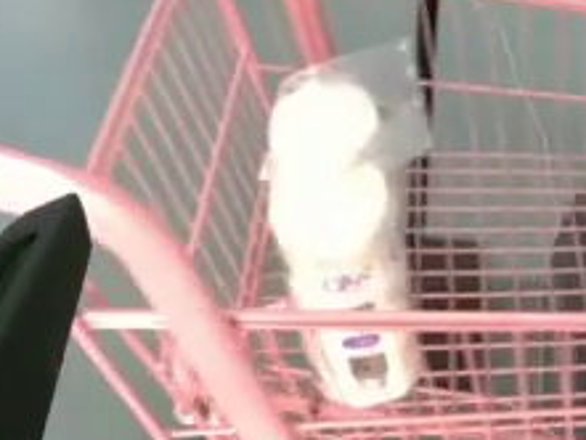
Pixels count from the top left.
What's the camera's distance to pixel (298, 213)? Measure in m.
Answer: 0.526 m
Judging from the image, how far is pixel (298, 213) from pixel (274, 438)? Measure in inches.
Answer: 5.2 in
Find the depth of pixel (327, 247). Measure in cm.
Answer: 51.4 cm
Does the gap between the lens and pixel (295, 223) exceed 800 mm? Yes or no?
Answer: no
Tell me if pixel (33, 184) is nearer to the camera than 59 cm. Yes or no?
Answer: yes
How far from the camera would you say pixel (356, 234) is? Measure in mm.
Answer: 513 mm
